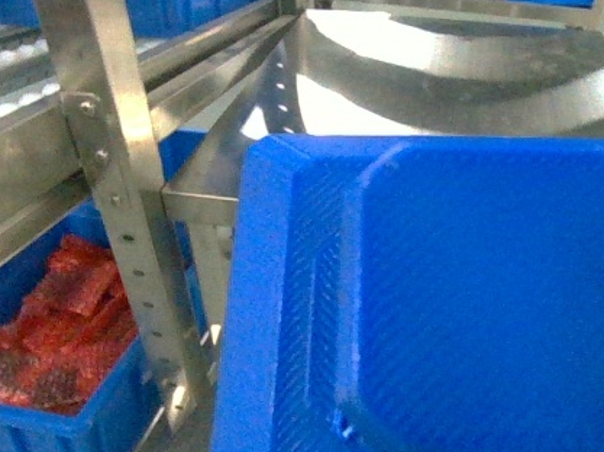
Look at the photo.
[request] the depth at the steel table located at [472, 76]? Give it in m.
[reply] 0.852 m
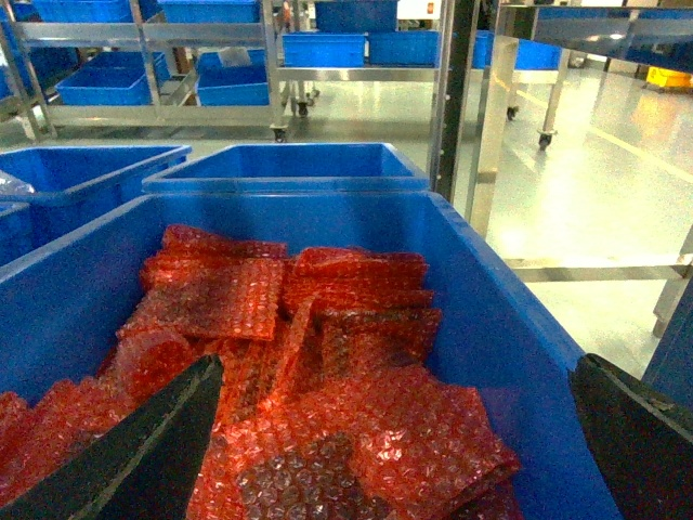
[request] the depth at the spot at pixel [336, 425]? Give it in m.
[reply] 0.255 m
